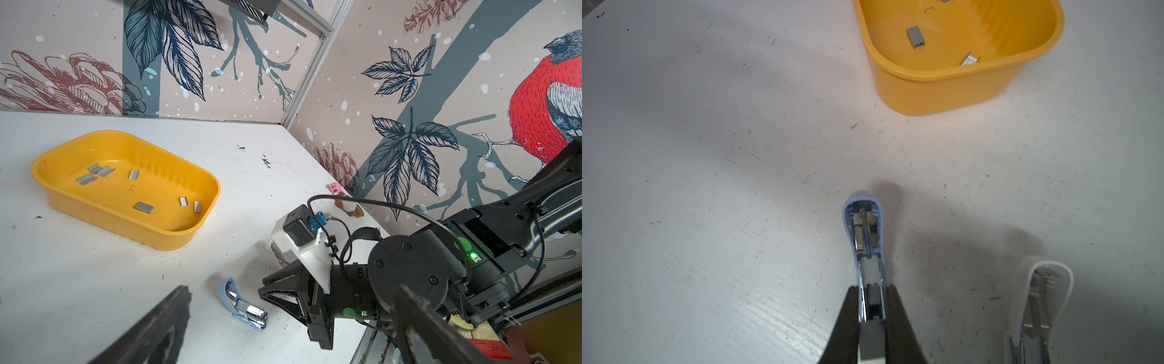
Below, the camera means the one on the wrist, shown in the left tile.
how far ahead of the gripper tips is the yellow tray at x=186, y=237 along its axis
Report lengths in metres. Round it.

Roughly 0.20 m.

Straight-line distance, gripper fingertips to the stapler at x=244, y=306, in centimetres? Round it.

About 29 cm straight-line.

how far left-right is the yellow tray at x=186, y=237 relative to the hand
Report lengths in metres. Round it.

Estimate: 0.17 m to the left.

